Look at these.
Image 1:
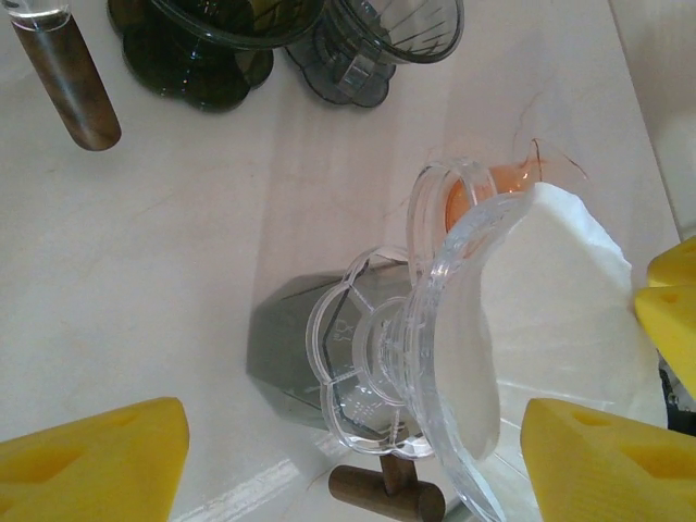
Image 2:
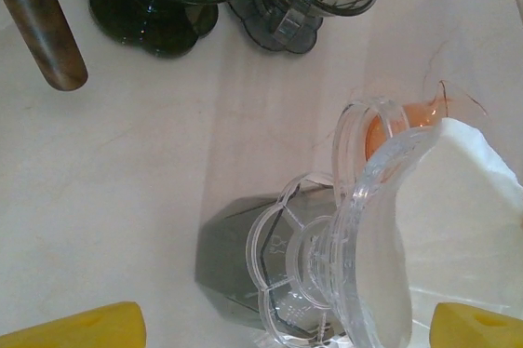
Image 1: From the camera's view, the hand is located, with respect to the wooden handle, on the right.
